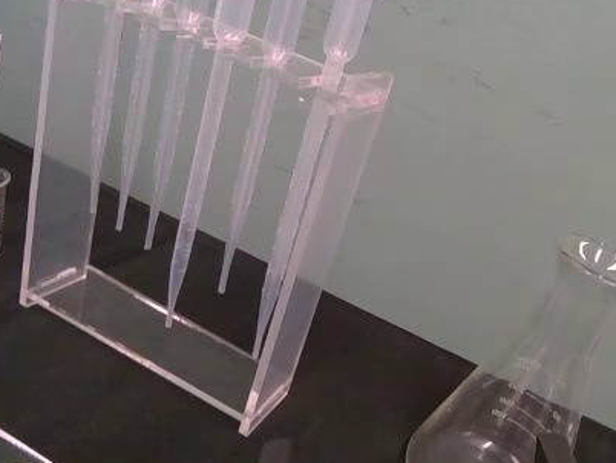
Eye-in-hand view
How far does point column 511, row 420 lie from the point of view of this shot?
10.7 inches.
is the camera less than 18 inches away from point column 273, row 310
Answer yes or no.
Yes.
Compute the depth of point column 380, row 100 in camera coordinates.
The depth is 10.6 inches.
Please give distance of point column 480, row 128 from point column 458, row 39.
3.7 inches
I want the one farther from the camera, point column 572, row 353 or point column 458, row 39.
It would be point column 458, row 39.
Estimate how far from the lens point column 106, row 195 is.
Its depth is about 19.6 inches.
